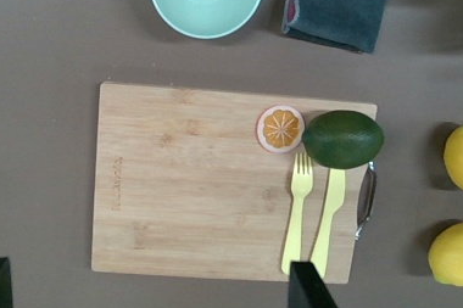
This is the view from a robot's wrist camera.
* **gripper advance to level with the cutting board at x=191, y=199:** 40.2 centimetres.
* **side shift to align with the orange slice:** Right by 12.8 centimetres.
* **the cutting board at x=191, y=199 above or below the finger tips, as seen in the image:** Above.
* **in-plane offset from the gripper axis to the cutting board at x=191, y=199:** Right by 2.2 centimetres / down by 10.7 centimetres.
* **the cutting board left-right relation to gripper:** Right.
